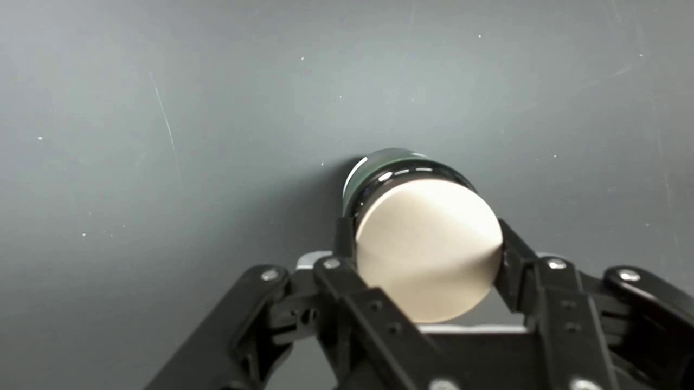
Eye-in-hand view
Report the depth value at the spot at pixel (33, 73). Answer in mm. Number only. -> 226
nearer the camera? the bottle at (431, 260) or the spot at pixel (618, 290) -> spot at pixel (618, 290)
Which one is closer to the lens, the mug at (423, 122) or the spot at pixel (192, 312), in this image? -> Not in frame.
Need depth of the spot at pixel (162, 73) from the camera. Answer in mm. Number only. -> 242
